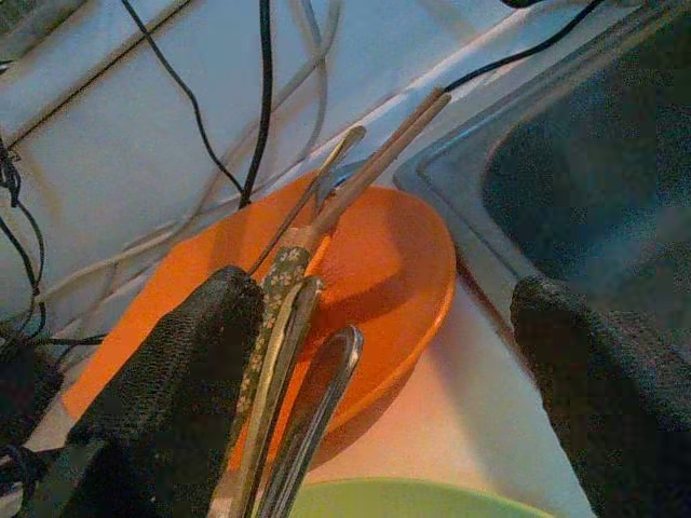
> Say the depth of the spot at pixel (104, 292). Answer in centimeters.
Looks like 45.0 cm.
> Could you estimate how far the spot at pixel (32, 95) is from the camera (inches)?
Somewhere near 13.6 in.
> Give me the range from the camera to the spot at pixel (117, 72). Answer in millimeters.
Looks like 345 mm.
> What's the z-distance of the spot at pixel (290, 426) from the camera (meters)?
Looks like 0.115 m.
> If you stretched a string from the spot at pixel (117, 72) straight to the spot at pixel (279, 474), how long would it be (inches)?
The distance is about 14.0 in.
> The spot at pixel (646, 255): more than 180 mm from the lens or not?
Yes
